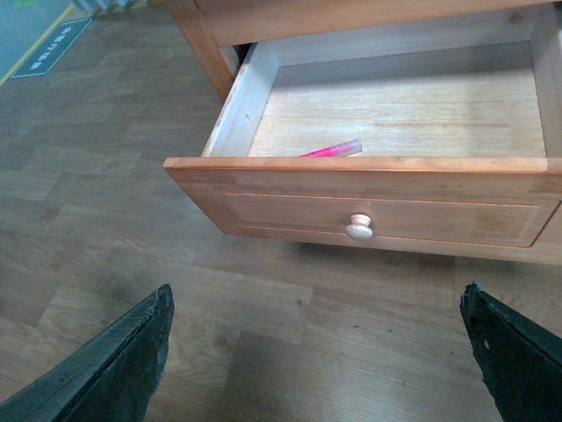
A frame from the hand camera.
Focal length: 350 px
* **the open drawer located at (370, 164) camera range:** 26.2 cm
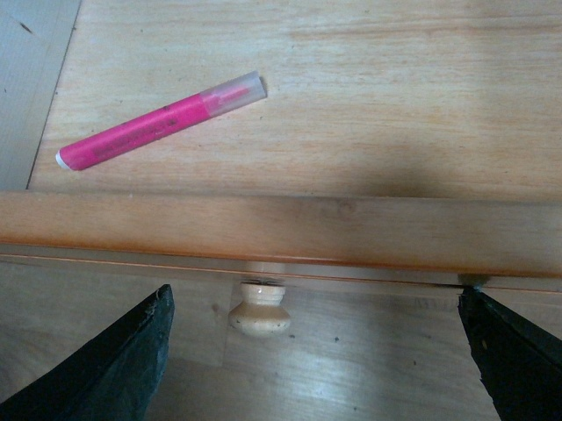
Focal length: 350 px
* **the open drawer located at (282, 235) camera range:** 7.6 cm
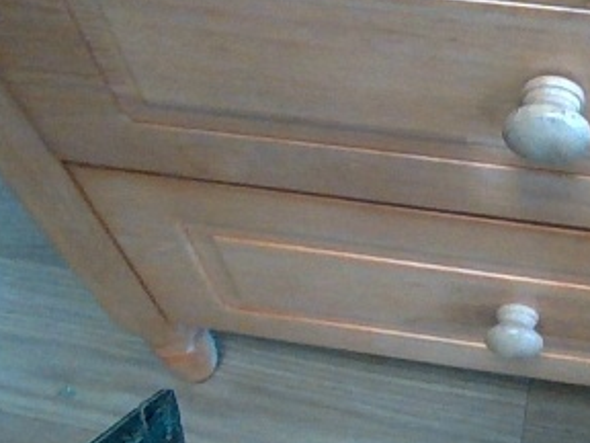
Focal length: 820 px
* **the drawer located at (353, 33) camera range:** 23.1 cm
